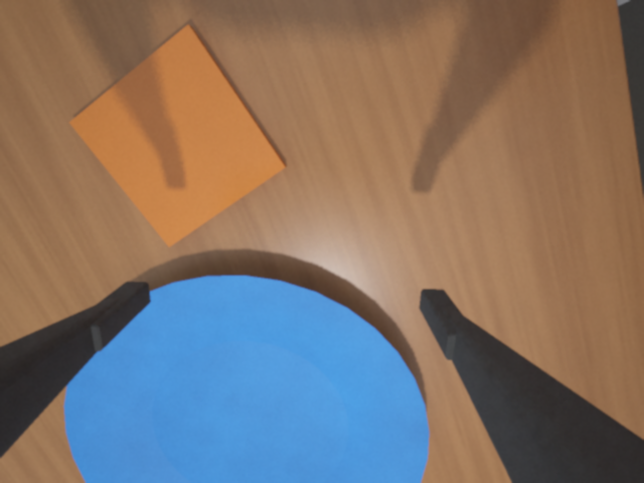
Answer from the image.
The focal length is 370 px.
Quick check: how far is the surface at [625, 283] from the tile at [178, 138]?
10.2 inches.
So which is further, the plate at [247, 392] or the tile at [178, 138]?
The plate.
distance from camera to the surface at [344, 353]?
8.6 inches.
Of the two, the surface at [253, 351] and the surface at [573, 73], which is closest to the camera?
The surface at [573, 73].
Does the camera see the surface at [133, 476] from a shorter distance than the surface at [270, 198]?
No.
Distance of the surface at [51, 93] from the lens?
7.6 inches.
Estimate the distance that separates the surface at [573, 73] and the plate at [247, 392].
10.0 inches.
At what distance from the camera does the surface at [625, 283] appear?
8.3 inches.
